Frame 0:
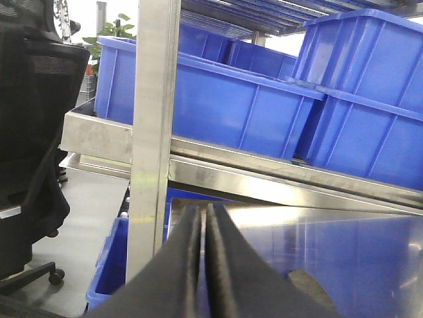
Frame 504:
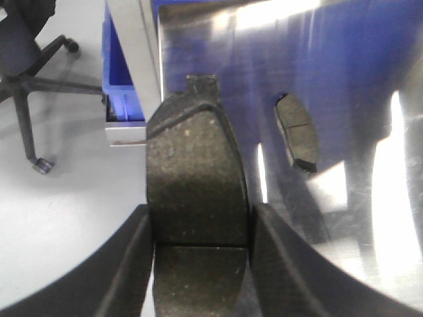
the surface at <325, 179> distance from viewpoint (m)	0.375
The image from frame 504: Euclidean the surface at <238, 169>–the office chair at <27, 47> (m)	0.977
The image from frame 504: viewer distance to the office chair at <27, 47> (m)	0.902
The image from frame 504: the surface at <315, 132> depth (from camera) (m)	0.390
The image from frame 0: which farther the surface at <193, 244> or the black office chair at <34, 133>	black office chair at <34, 133>
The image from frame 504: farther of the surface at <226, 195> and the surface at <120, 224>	surface at <120, 224>
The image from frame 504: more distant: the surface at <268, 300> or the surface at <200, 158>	surface at <200, 158>
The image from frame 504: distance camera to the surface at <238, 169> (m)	0.110
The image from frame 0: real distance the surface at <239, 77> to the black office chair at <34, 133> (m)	0.617
